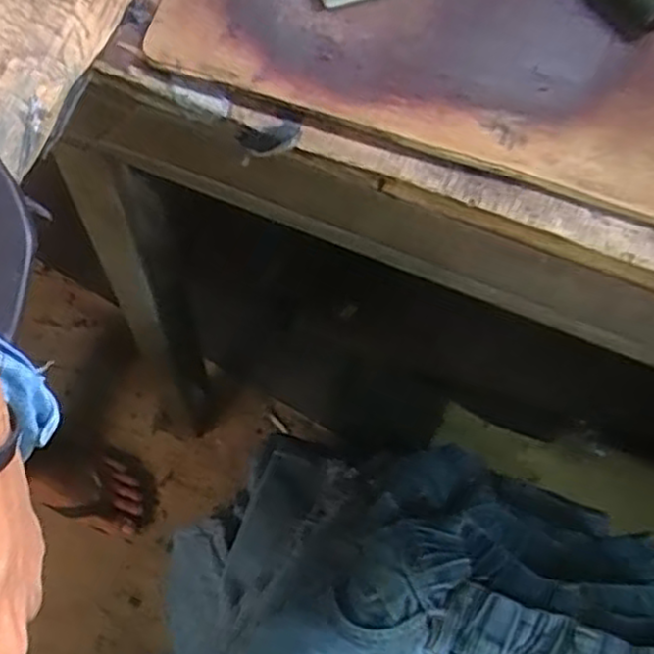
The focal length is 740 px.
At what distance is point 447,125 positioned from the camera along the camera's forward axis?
33.1 cm

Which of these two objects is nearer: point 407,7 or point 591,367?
point 407,7

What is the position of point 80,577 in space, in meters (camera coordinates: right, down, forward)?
(-0.352, 0.359, 0.992)

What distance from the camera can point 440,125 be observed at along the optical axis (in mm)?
331

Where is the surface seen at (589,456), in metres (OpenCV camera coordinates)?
(0.361, 0.187, 1.091)

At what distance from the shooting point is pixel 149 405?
1.072 metres

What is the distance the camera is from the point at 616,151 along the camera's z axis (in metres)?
0.336

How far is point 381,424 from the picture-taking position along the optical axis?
1.098 metres

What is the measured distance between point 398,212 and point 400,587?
24.6 cm

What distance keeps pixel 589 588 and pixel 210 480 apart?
630mm

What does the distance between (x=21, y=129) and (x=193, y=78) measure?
3.09 inches

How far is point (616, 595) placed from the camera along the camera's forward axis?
1.782 ft

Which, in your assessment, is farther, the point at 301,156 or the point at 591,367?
the point at 591,367

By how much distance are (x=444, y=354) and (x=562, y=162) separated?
68.9 cm

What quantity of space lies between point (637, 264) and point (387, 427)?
79.6cm

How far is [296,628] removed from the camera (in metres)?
0.499

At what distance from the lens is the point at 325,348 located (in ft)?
3.570

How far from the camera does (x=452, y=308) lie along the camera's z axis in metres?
0.964

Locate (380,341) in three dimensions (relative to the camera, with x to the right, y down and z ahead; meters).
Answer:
(0.069, 0.024, 1.044)

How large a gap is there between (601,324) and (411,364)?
0.651 m
